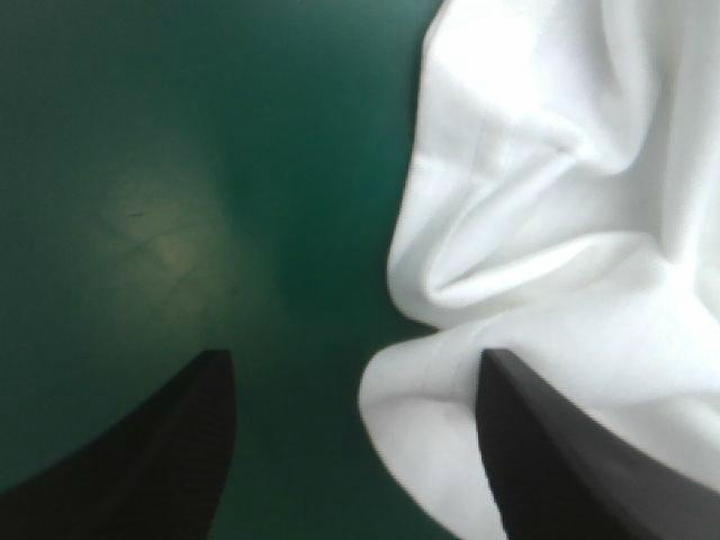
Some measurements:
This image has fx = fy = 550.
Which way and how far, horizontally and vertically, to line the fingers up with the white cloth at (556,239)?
1.9 inches to the right and 0.9 inches up
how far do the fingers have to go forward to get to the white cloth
1.2 inches
